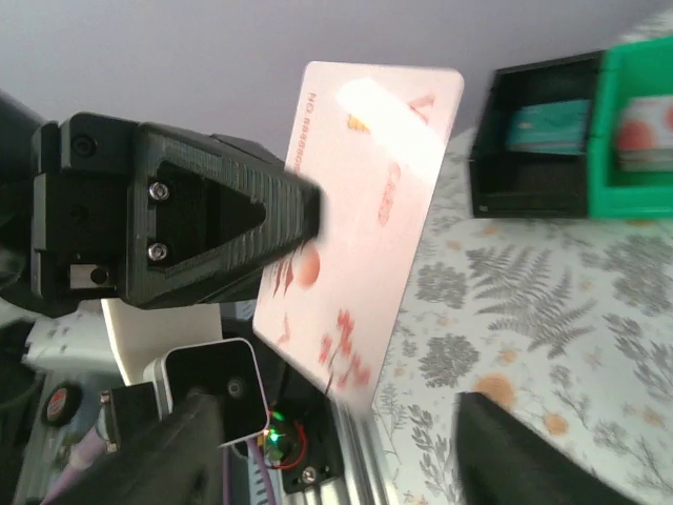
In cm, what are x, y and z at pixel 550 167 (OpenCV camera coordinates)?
(24.9, -9.8, 52.6)

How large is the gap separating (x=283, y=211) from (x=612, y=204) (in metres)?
0.408

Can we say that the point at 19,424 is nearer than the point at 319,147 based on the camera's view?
No

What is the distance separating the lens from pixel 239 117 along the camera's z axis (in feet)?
1.954

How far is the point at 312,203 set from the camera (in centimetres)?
12.4

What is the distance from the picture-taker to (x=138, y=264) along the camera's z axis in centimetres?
16.0

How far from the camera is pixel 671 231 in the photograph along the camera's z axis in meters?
0.421

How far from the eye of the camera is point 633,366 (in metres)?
0.379

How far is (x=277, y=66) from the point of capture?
1.831 feet

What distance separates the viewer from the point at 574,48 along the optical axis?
2.027 feet

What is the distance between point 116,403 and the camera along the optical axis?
165mm

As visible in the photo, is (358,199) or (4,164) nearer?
(358,199)

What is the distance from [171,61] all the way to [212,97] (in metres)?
0.062

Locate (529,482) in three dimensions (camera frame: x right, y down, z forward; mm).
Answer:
(26, 31, 61)

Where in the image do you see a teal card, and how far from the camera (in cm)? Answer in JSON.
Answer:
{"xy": [546, 127], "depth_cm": 53.6}

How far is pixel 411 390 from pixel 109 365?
0.305 meters

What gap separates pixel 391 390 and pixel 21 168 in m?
0.391

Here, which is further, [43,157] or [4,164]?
[4,164]
